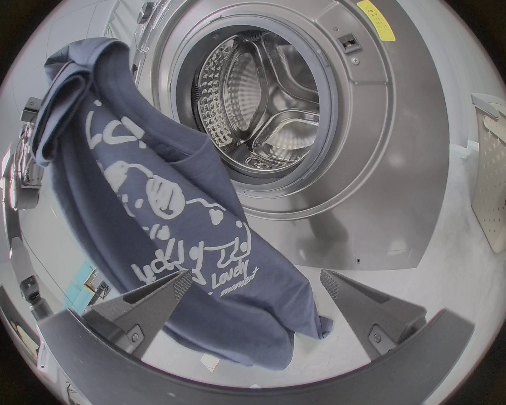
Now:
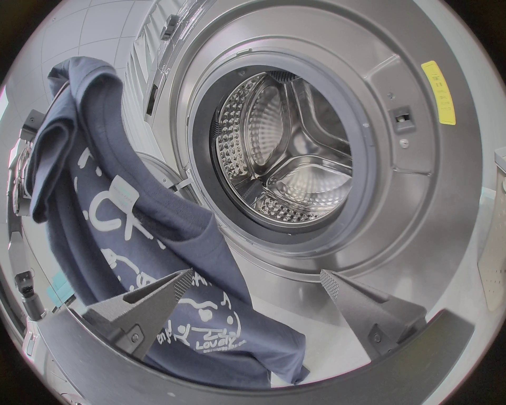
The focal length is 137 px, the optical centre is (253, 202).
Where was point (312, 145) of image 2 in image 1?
[291, 103]
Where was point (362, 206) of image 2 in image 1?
[333, 119]
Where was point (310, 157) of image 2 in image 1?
[290, 112]
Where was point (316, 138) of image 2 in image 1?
[294, 94]
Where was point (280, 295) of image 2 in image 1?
[280, 246]
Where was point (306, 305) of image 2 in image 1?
[306, 250]
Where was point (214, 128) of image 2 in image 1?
[194, 92]
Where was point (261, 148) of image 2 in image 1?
[242, 110]
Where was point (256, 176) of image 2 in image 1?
[241, 141]
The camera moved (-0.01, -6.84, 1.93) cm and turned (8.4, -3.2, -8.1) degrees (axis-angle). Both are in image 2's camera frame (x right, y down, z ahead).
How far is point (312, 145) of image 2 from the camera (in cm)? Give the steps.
Same point in image 1: (291, 103)
Lens distortion: too large to triangulate
Estimated depth ≈ 37.8 cm
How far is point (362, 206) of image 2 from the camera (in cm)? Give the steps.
Same point in image 1: (333, 119)
Lens distortion: too large to triangulate
Estimated depth ≈ 12.3 cm
